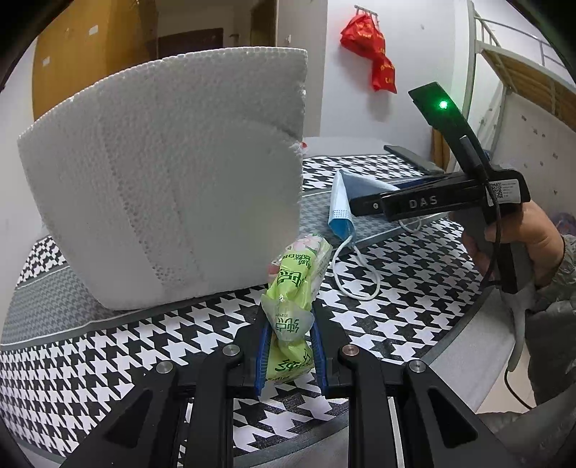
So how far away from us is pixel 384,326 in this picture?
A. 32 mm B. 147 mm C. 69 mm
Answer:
B.
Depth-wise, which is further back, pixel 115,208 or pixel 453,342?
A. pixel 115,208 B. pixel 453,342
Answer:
B.
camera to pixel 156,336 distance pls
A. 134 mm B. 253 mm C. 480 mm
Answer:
A.
